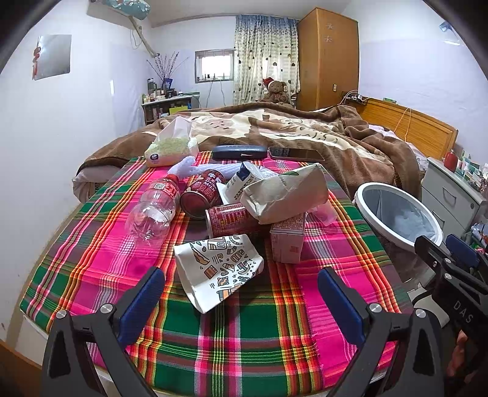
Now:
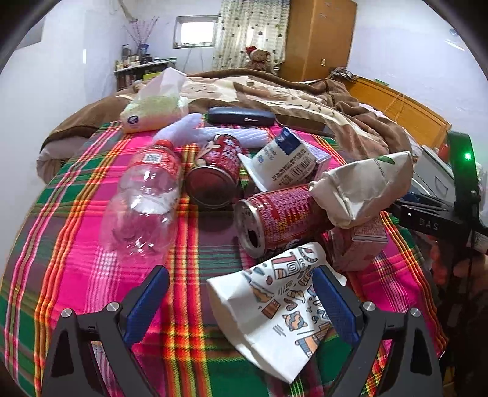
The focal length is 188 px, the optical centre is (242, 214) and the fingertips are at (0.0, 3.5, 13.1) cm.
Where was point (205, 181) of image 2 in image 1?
[190, 201]
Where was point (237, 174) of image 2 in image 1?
[213, 196]
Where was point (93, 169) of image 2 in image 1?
[124, 192]
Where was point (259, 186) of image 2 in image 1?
[225, 203]
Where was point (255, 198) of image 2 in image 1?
[212, 209]
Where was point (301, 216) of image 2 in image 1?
[238, 218]
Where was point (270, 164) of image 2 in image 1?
[232, 188]
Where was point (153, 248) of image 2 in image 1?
[155, 239]
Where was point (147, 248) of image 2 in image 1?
[152, 239]
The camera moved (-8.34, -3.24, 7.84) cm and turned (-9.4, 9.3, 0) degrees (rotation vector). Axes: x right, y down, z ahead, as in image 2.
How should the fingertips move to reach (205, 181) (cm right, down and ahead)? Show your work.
Match in image 1: (190, 201)
Lens distortion: small
Without the rotation = (190, 201) rotated by (9.4, -9.3, 0) degrees = (153, 167)
Parallax in x = 153 - 205 = -52 px
Pixels from centre = 153 - 242 = -89 px
Depth = (focal length * move right - pixels from centre * move ahead) / parallax = (188 * (-8.34) - (-89) * 7.84) / (-52) = (-1567.92 - (-697.76)) / (-52) = -870.16 / (-52) = 16.7 cm
Right of the camera = (x - centre x) * depth / focal length = (205 - 242) * 16.7 / 188 = -3.3 cm
Down from the camera = (y - centre y) * depth / focal length = (181 - 214) * 16.7 / 188 = -2.9 cm
From the fingertips = (right, down, depth) - fingertips = (-3.3, -2.9, 16.7) - (0.0, 3.5, 13.1) = (-3.3, -6.4, 3.6) cm
If I closed now, would that point be between the fingertips? no
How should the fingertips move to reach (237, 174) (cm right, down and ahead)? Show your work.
Match in image 1: (213, 196)
Lens distortion: small
Without the rotation = (213, 196) rotated by (9.4, -9.3, 0) degrees = (179, 163)
Parallax in x = 179 - 237 = -58 px
Pixels from centre = 179 - 242 = -63 px
Depth = (focal length * move right - pixels from centre * move ahead) / parallax = (188 * (-8.34) - (-63) * 7.84) / (-58) = (-1567.92 - (-493.92)) / (-58) = -1074 / (-58) = 18.5 cm
Right of the camera = (x - centre x) * depth / focal length = (237 - 242) * 18.5 / 188 = -0.5 cm
Down from the camera = (y - centre y) * depth / focal length = (174 - 214) * 18.5 / 188 = -3.9 cm
From the fingertips = (right, down, depth) - fingertips = (-0.5, -3.9, 18.5) - (0.0, 3.5, 13.1) = (-0.5, -7.4, 5.4) cm
If I closed now, would that point be between the fingertips? no
